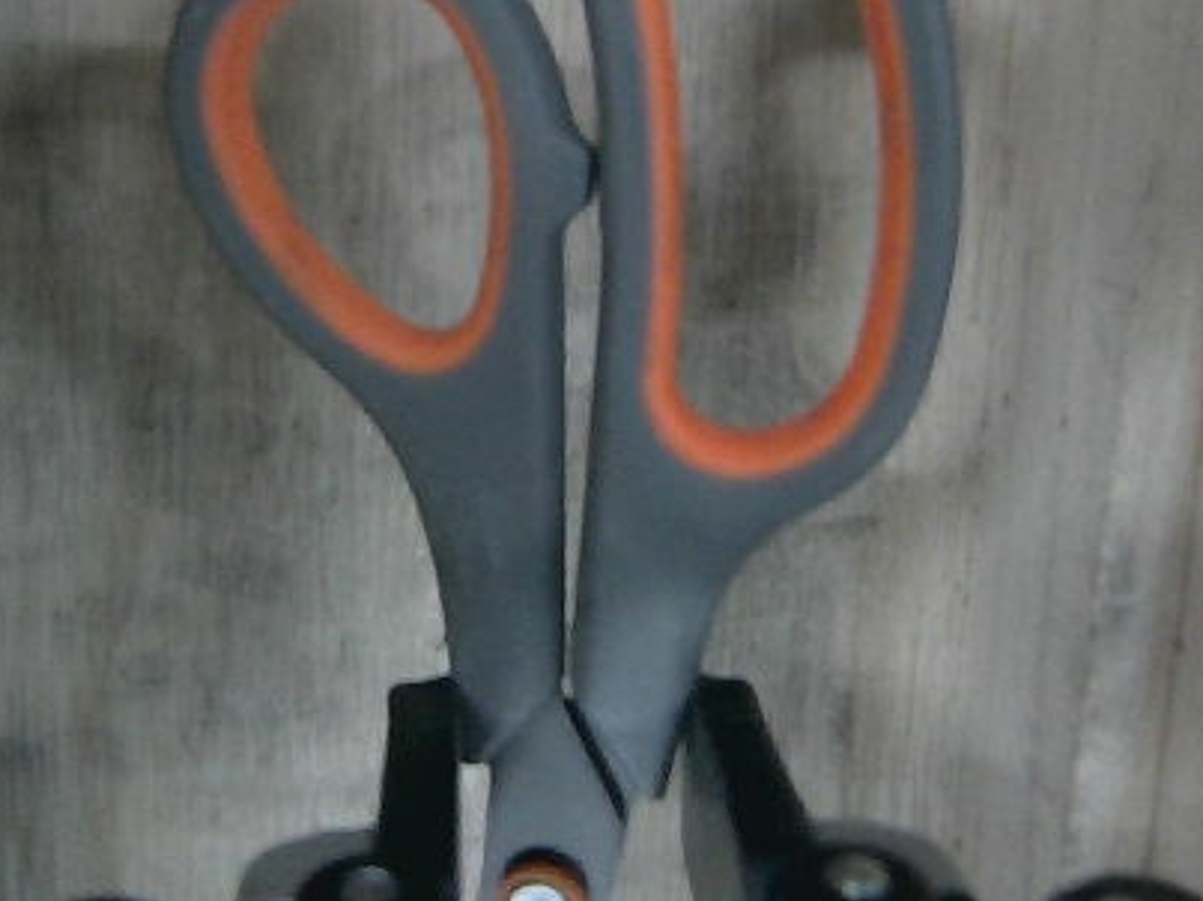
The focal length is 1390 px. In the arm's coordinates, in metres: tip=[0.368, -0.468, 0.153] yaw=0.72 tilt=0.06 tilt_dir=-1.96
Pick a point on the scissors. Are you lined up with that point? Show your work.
Scissors: pixel (688, 490)
Spot straight below the gripper: (568, 763)
Offset right in the picture ≈ 0.012 m
Offset up in the picture ≈ 0.038 m
Picture right, in the arm's axes = (cos(yaw), sin(yaw)) = (cos(0.72), sin(0.72)) = (0.752, 0.659)
Picture up, in the arm's axes = (-sin(yaw), cos(yaw)) = (-0.659, 0.752)
Move = offset right × picture right + offset up × picture up = 0.012 × (0.752, 0.659) + 0.038 × (-0.659, 0.752) = (-0.016, 0.036) m
Goal = tip + move = (0.368, -0.468) + (-0.016, 0.036) = (0.352, -0.432) m
Length of the move = √((-0.016)² + 0.036²) = 0.039 m
Lined up (within 0.02 m)? 0.039 ≥ 0.02, so no
